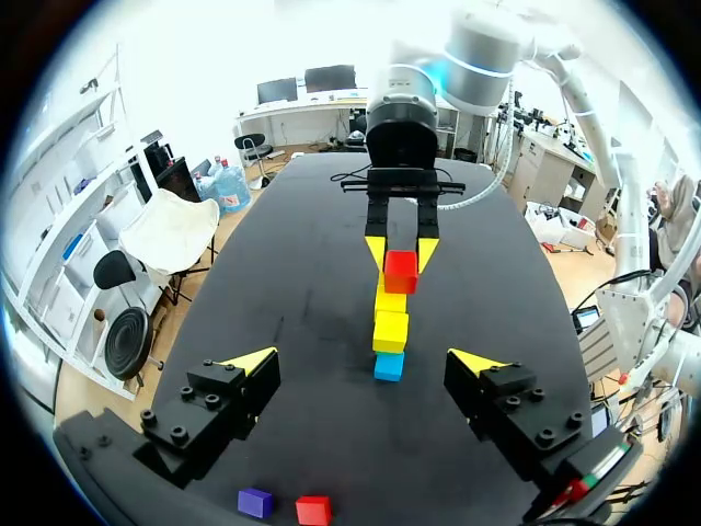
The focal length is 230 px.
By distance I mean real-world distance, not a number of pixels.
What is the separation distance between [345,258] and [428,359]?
0.214 m

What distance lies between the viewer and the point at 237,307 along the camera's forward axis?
324 millimetres

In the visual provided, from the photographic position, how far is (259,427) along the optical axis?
0.209m

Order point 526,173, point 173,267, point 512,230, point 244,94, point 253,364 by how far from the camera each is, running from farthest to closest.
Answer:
point 244,94, point 526,173, point 173,267, point 512,230, point 253,364

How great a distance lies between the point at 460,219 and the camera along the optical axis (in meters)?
0.462

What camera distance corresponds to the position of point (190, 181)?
133.4 cm

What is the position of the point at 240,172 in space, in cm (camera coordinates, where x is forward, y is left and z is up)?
(172.8, 107.5, 85.0)

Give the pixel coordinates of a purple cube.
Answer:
(255,502)

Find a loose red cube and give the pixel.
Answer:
[312,511]

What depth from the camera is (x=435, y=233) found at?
0.721 feet

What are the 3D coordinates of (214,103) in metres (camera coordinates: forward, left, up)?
(1.690, 1.650, 1.845)

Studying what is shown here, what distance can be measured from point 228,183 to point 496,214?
1.995 m

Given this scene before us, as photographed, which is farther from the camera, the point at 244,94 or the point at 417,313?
the point at 244,94

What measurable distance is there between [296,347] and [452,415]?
0.218 meters

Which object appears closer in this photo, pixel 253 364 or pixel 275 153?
pixel 253 364

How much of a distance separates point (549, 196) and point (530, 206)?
0.826 ft

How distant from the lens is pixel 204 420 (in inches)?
1.75

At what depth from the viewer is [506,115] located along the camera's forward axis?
5.317 ft

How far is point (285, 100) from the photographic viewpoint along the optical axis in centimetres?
238.7
